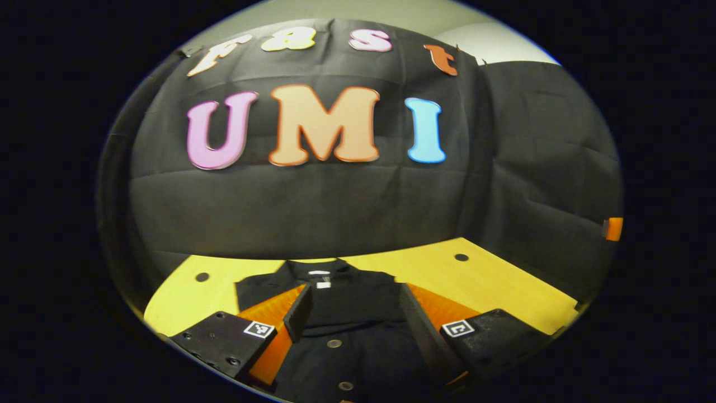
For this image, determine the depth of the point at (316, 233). Looking through the camera, the point at (316, 233) is about 559 millimetres away.
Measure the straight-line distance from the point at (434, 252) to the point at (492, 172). The point at (492, 172) lies at a distance from the point at (434, 252) of about 487 millimetres.
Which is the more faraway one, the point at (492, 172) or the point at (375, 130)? Of the pair the point at (492, 172) and the point at (375, 130), the one farther out is the point at (492, 172).
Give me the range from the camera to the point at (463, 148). The camera's distance to the point at (463, 148) comes out to 569 millimetres.
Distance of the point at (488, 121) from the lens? The camera's distance to the point at (488, 121) comes out to 541 millimetres.
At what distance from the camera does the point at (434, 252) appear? The distance from the camera to the point at (434, 252) is 581 millimetres.
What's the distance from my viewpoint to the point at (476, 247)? From where the picture was taken, the point at (476, 247) is about 573 millimetres away.
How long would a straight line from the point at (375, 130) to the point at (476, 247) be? The point at (476, 247) lies at a distance from the point at (375, 130) of about 625 millimetres.
